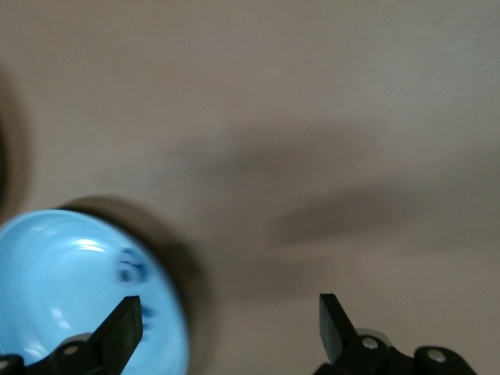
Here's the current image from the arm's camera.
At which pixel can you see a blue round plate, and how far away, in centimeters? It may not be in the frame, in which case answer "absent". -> (47, 282), 27 cm
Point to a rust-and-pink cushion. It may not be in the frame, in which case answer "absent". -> absent
